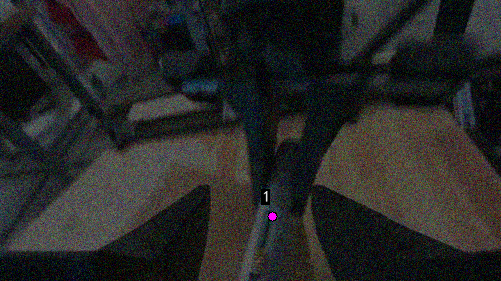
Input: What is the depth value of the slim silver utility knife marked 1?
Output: About 14.3 cm
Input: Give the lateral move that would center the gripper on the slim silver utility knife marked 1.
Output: Right by 0.8 cm
